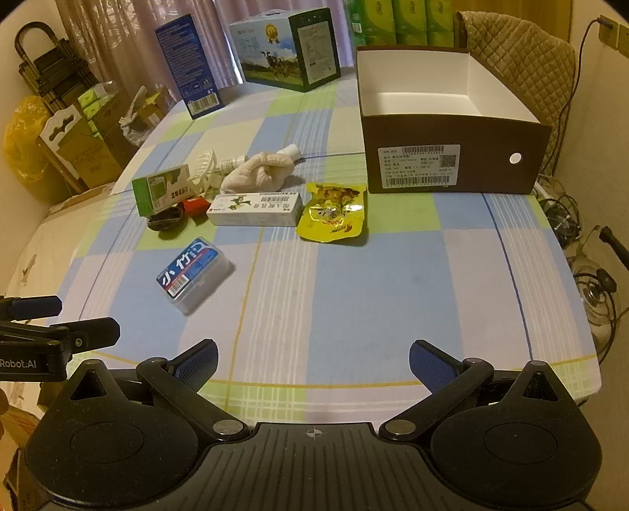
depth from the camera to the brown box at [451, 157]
31.2 centimetres.

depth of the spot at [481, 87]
42.4 centimetres.

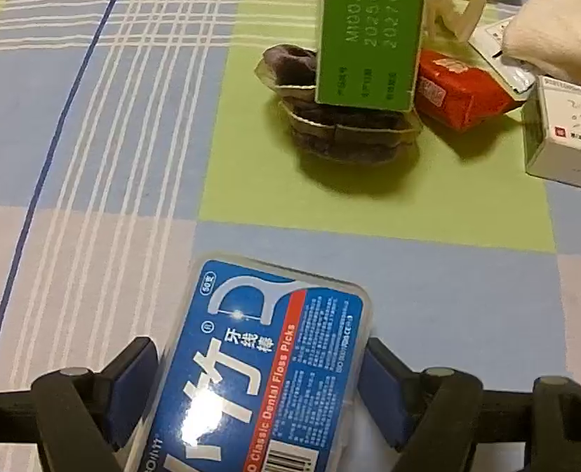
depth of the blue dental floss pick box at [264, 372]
13.5 centimetres.

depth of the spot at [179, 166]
21.5 centimetres.

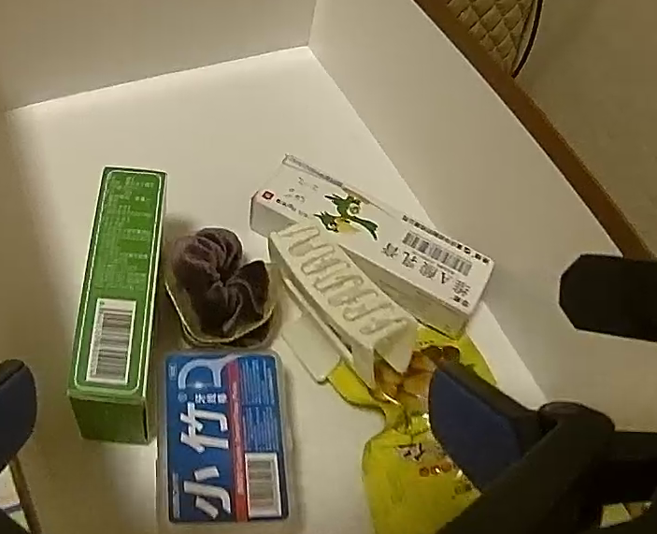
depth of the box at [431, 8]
34.9 centimetres.

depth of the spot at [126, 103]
41.2 centimetres.

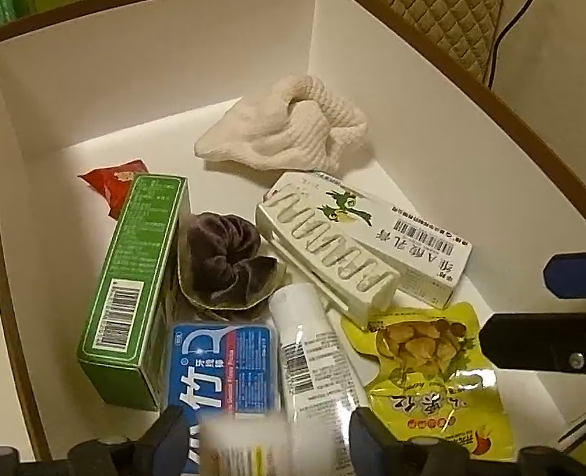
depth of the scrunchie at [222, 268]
26.5 centimetres.

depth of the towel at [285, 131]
32.4 centimetres.

